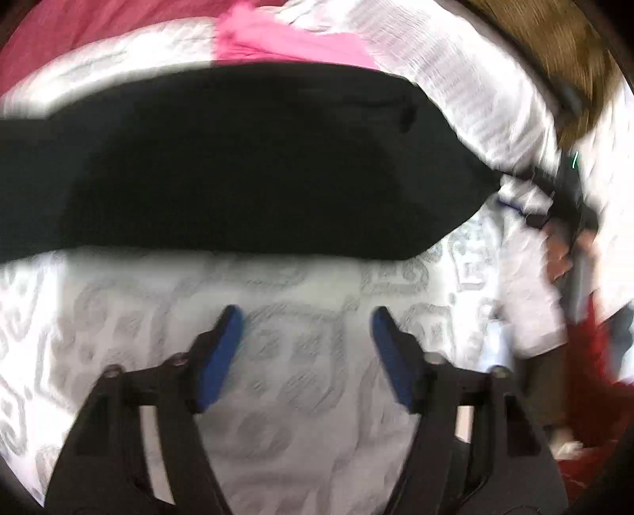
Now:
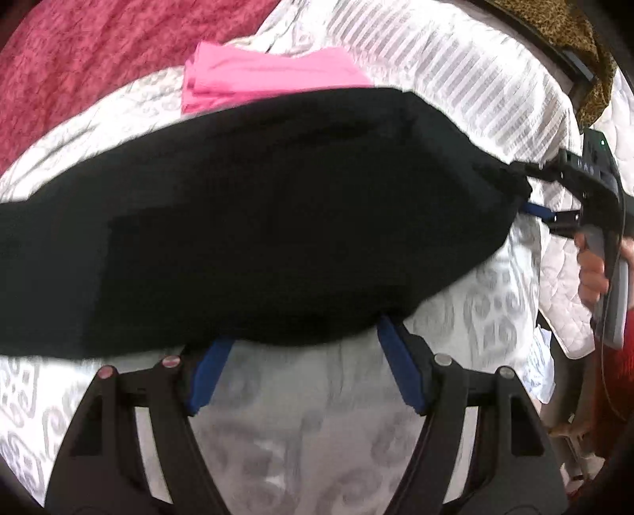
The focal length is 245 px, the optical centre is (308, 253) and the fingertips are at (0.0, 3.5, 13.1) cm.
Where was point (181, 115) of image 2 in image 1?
[217, 59]
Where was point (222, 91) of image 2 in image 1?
[260, 48]
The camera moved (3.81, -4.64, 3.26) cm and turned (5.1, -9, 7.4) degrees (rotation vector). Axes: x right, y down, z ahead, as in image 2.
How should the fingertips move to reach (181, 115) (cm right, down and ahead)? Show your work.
Match in image 1: (217, 59)
Lens distortion: too large to triangulate
Estimated depth: about 20.5 cm
Right of the camera: about -13.6 cm
Down from the camera: about -14.7 cm
From the fingertips = (right, down, depth) - fingertips = (-13.6, -14.7, 20.5) - (0.0, 3.5, 13.1) = (-13.6, -18.2, 7.4) cm
Would closing now pinch that exact spot? no
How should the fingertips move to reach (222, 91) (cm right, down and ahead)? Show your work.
Match in image 1: (260, 48)
Lens distortion: too large to triangulate
Estimated depth: about 21.7 cm
Right of the camera: about -9.5 cm
Down from the camera: about -18.0 cm
From the fingertips = (right, down, depth) - fingertips = (-9.5, -18.0, 21.7) - (0.0, 3.5, 13.1) = (-9.5, -21.5, 8.6) cm
Would closing now pinch that exact spot? no
